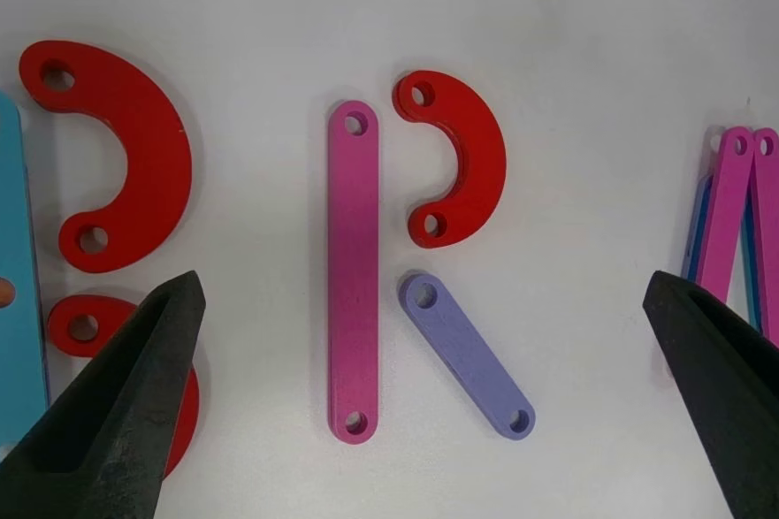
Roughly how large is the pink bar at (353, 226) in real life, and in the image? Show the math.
Actual span ≈ 12.9 cm
Edge pixels: (353, 101), (353, 443)
Apparent span = 443 - 101 = 342 px
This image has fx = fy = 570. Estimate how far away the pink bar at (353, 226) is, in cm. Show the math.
Depth = focal length × actual span / apparent span = 570 × 12.9 / 342 = 21.5 cm
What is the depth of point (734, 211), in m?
0.279
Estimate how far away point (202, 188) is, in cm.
20.1
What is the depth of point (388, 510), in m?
0.234
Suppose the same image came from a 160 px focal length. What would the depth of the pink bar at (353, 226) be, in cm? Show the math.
Depth = focal length × actual span / apparent span = 160 × 12.9 / 342 = 6.0 cm
